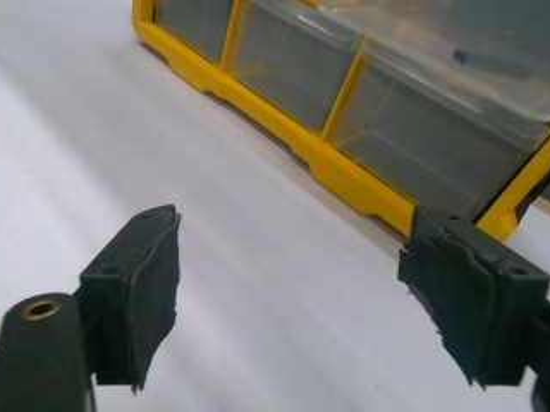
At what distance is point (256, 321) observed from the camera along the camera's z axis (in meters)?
0.176

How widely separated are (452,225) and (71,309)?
0.275ft

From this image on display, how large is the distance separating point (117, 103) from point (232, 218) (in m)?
0.147

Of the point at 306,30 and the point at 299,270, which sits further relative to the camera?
the point at 306,30

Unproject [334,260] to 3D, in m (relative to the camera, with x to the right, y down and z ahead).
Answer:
(0.035, 0.033, 0.225)

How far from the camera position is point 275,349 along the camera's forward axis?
168 millimetres

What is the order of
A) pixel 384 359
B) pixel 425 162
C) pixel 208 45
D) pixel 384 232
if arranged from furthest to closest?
1. pixel 208 45
2. pixel 384 232
3. pixel 425 162
4. pixel 384 359

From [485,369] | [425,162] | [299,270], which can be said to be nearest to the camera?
[485,369]

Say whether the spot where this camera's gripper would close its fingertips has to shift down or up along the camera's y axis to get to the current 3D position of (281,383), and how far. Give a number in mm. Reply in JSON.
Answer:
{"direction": "down", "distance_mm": 66}

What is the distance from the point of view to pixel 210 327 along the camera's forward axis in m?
0.167

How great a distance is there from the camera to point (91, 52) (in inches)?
13.60

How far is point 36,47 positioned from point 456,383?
0.401 meters

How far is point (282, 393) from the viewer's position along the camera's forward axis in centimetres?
15.3

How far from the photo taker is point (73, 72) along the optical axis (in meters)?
0.306

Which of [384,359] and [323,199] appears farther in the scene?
[323,199]

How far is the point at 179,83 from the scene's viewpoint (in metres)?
0.347

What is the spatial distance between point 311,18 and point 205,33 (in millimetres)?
122

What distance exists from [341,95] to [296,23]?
0.059 metres

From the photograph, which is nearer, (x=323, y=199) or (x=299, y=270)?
(x=299, y=270)

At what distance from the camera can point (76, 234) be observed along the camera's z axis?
0.183m

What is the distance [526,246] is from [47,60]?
0.428 meters

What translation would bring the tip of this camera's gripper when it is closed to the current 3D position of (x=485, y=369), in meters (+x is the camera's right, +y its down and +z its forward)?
(0.037, 0.024, -0.038)

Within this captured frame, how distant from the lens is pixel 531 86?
0.193 meters

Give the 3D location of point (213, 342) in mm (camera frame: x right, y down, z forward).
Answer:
(-27, 60, 162)

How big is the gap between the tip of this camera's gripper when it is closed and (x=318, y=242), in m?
0.123

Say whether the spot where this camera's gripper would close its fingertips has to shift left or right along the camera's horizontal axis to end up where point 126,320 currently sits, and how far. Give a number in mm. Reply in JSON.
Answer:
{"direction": "left", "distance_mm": 31}

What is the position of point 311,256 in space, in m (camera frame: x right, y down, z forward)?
(0.022, 0.030, 0.222)
